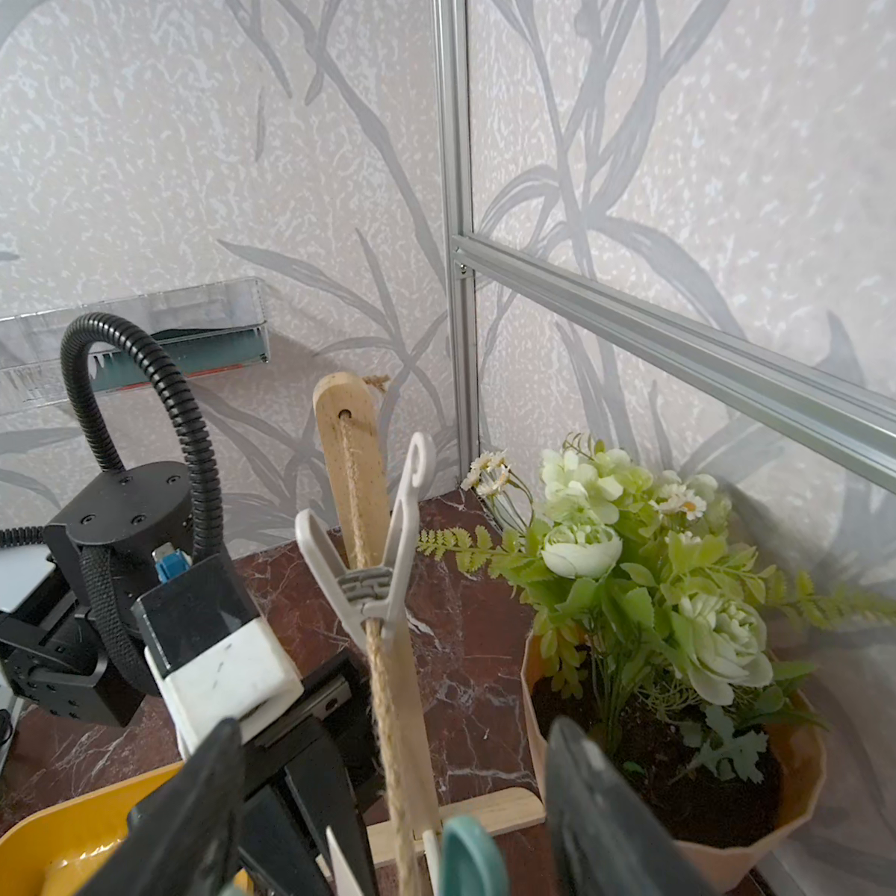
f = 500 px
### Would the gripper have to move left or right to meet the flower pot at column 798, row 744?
right

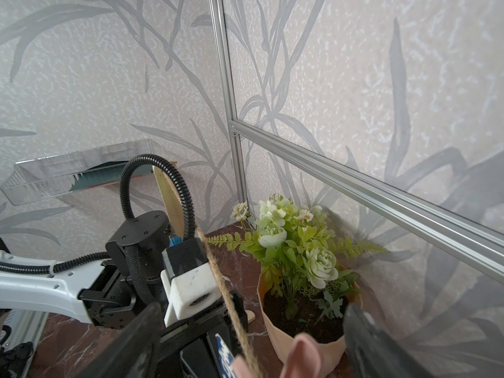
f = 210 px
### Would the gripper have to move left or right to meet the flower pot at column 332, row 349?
right

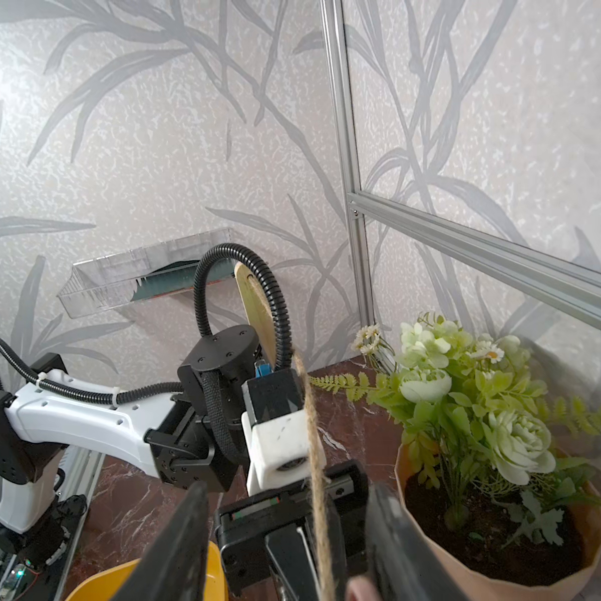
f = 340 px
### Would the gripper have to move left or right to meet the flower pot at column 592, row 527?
right

